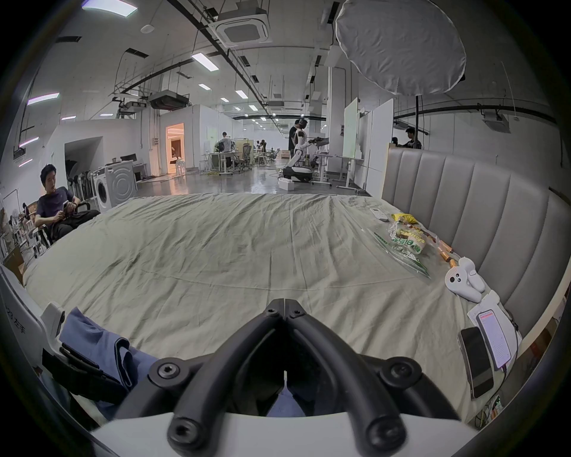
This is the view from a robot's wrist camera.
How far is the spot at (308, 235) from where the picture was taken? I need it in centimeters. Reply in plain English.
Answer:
The scene depth at the spot at (308, 235) is 53 cm.
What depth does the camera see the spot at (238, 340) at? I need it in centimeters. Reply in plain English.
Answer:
From the viewpoint of this photo, the spot at (238, 340) is 6 cm away.
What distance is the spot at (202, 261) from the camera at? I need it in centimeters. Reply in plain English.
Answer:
From the viewpoint of this photo, the spot at (202, 261) is 39 cm away.
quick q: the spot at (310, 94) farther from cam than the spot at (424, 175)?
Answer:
Yes
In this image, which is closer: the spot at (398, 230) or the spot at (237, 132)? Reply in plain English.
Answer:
Depth-wise, of the spot at (398, 230) and the spot at (237, 132), the nearer is the spot at (398, 230).
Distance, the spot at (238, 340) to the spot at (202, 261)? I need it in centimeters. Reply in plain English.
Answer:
The 3D distance between the spot at (238, 340) and the spot at (202, 261) comes to 37 cm.
